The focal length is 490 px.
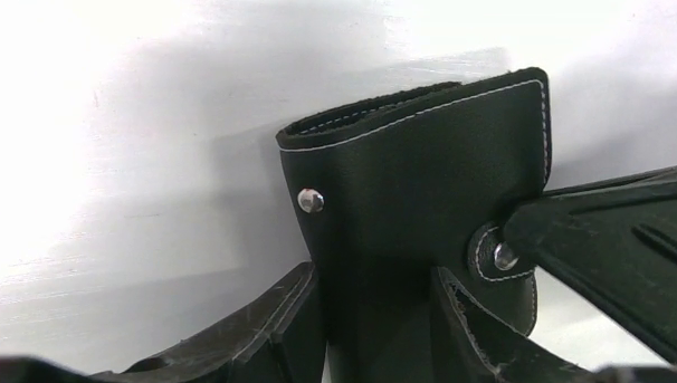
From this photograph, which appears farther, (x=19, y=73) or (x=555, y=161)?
(x=555, y=161)

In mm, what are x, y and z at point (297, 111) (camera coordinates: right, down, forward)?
(-11, -22, 136)

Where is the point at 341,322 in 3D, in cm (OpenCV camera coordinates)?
(0.1, 3.6, 13.2)

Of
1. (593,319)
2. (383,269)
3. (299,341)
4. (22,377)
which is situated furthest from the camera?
(593,319)

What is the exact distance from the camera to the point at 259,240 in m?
0.142

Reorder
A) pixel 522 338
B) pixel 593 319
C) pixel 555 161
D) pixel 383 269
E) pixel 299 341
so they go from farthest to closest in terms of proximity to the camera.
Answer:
pixel 593 319 > pixel 555 161 > pixel 383 269 > pixel 299 341 > pixel 522 338

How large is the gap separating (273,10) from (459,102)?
0.175ft

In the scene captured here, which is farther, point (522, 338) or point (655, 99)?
point (655, 99)

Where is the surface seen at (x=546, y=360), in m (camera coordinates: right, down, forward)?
(0.032, 0.026, 0.071)

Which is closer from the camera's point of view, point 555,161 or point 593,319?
point 555,161

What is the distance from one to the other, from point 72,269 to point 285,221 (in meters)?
0.055

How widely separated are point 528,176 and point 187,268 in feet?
0.339

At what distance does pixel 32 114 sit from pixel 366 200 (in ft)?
0.257

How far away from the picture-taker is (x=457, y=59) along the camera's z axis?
0.486ft

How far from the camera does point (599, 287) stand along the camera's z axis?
0.399ft

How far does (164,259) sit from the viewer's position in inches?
5.32

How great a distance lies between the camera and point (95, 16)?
11.6 centimetres

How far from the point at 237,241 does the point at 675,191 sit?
0.118m

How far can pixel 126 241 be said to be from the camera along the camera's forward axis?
13.1 cm

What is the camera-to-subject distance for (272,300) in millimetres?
109

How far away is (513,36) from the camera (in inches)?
6.00

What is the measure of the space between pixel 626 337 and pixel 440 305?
0.543 feet

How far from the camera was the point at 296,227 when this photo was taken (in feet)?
0.476
